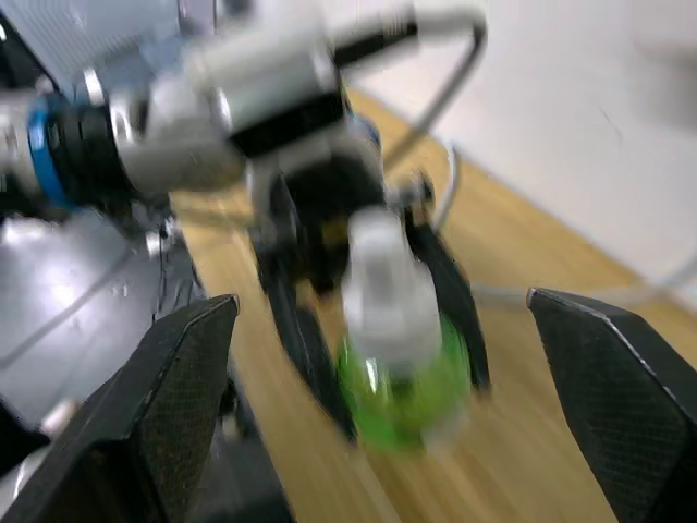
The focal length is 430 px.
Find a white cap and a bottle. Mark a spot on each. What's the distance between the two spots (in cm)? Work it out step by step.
White cap: at (390, 305), depth ~ 11.4 cm
Bottle: at (403, 365), depth ~ 12.3 cm
Difference in the image plane ~ 1.9 cm
Depth difference = 12.3 - 11.4 = 0.9 cm
Total distance = sqrt(difference in the image plane**2 + depth difference**2) = sqrt(1.9**2 + 0.9**2) = 2.1 cm
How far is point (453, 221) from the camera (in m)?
0.400
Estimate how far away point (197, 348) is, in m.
0.081
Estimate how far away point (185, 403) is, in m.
0.073
